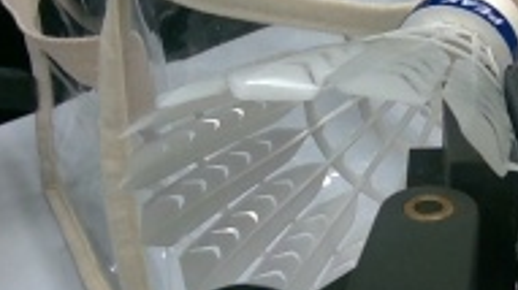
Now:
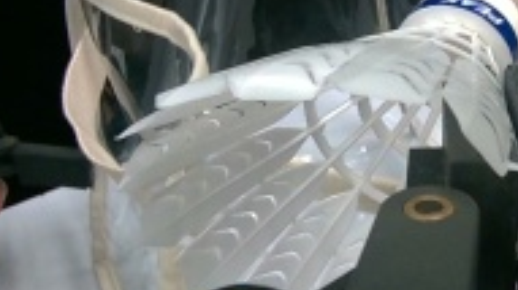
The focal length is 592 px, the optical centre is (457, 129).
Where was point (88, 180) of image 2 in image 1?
[32, 100]
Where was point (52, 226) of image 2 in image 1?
out of view
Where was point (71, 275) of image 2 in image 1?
[22, 199]
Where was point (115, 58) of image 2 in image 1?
out of view
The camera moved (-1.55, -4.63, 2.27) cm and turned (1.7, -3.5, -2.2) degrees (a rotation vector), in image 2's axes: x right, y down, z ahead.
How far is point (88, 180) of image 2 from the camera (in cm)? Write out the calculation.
Same point in image 1: (32, 100)
Lens distortion: small
Without the rotation = (32, 100) rotated by (-1.7, 3.5, 2.2) degrees = (86, 103)
Shift in y = 103 - 180 = -77 px
Pixels from centre = 103 - 129 = -26 px
Depth = (focal length * move down - pixels from centre * move ahead) / shift = (592 * (-4.63) - (-26) * 2.27) / (-77) = (-2740.96 - (-59.02)) / (-77) = -2681.94 / (-77) = 34.8 cm
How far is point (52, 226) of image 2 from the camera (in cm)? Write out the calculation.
Same point in image 1: out of view, so can't triangulate
Depth: about 40.6 cm
